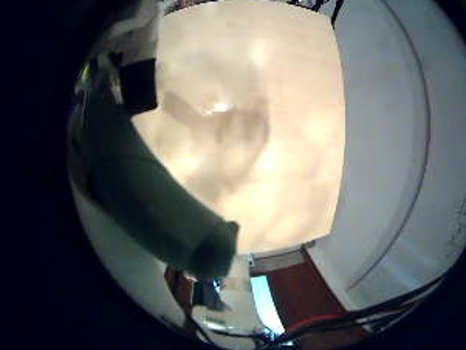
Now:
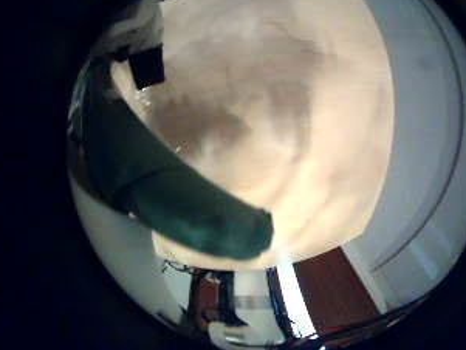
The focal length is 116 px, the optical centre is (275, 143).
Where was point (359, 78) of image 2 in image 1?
[319, 128]
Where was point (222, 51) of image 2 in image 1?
[257, 110]
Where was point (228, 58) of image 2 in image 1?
[260, 114]
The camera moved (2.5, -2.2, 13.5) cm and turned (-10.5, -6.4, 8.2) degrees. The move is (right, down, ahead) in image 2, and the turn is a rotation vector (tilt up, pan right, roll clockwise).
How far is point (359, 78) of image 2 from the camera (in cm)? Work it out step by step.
In image 1: (319, 128)
Lens distortion: too large to triangulate
Estimated depth ≈ 10.7 cm
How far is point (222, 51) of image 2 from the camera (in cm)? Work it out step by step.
In image 1: (257, 110)
Lens distortion: too large to triangulate
Estimated depth ≈ 8.2 cm
